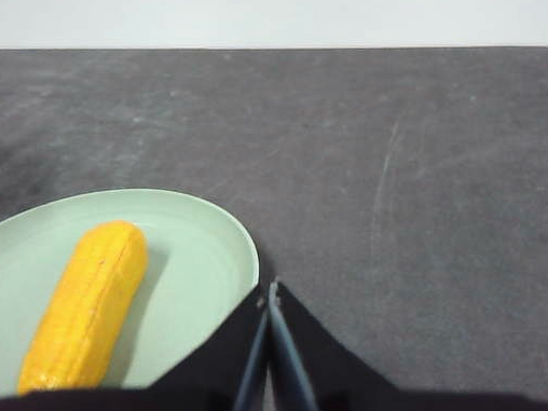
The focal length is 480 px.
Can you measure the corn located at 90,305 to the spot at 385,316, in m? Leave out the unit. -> 0.165
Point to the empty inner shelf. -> Not found
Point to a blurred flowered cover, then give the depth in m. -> Not visible
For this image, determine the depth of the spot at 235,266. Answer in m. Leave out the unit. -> 0.313
